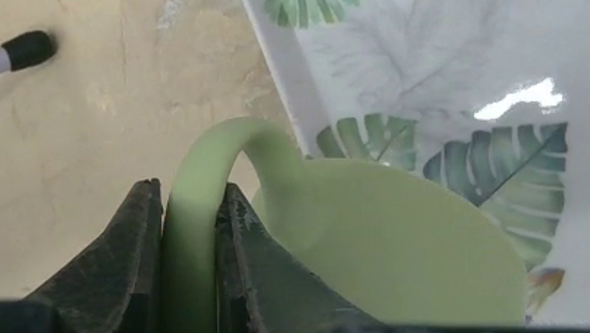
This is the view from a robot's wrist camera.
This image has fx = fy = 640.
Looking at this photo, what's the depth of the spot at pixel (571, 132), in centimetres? 25.0 cm
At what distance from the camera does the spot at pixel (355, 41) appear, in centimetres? 27.7 cm
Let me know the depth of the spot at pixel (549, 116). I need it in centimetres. 25.2 cm
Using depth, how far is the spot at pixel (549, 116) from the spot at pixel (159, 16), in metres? 0.186 m
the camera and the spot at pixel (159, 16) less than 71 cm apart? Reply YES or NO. YES
